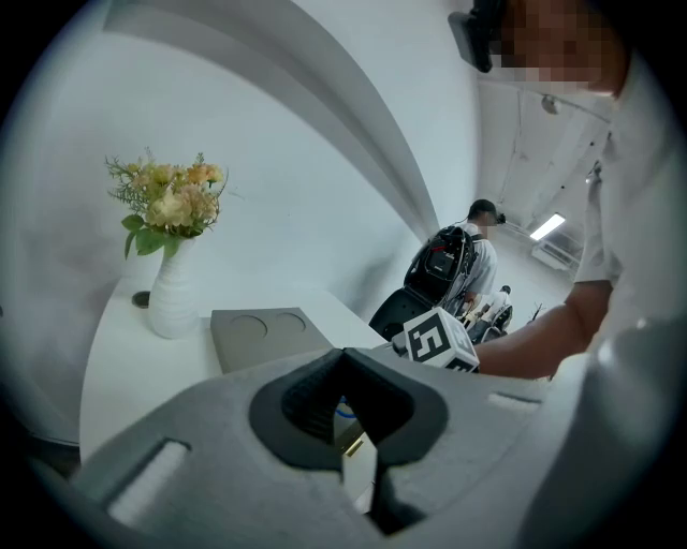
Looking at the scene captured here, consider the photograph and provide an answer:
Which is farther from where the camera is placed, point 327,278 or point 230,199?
point 327,278

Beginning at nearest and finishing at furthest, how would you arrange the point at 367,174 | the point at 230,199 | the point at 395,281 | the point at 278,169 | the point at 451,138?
the point at 230,199, the point at 278,169, the point at 367,174, the point at 451,138, the point at 395,281

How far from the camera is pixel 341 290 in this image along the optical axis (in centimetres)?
95.0

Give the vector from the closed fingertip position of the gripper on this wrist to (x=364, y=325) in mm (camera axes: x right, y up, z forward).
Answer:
(80, -173, 562)

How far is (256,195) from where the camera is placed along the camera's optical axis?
41.2 cm

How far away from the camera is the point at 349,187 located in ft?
2.07

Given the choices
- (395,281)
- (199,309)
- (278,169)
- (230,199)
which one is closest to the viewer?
(199,309)

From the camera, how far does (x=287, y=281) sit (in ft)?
2.10

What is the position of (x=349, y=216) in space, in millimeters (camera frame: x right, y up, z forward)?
(25, 259, 713)

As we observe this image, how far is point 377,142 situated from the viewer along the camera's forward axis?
58.0 centimetres

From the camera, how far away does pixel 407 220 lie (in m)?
1.13

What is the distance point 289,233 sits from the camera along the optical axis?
54.9 centimetres

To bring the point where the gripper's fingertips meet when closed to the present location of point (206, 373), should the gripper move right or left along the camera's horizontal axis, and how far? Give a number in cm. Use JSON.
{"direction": "left", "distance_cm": 25.4}

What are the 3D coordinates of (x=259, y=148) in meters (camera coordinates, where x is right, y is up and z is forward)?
(-0.231, 0.341, 0.350)

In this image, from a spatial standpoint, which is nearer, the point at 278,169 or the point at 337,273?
the point at 278,169

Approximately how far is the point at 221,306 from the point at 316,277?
42.1 centimetres

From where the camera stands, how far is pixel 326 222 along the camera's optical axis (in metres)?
0.64

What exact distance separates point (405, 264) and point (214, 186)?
1.53m

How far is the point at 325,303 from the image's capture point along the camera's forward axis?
70.0cm

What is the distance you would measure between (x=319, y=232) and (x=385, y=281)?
88.3cm

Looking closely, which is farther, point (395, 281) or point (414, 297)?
point (395, 281)

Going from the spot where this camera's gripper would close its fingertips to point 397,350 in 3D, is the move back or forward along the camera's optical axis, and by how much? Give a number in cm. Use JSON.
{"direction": "forward", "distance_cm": 11.1}

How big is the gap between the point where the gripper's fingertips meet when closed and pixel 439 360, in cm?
11.2

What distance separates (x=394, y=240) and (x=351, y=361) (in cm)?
113.8

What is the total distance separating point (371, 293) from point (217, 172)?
1.20 m

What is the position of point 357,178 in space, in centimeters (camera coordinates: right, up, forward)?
(6.1, 40.7, 63.9)

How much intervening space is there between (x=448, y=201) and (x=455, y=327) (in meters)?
1.43
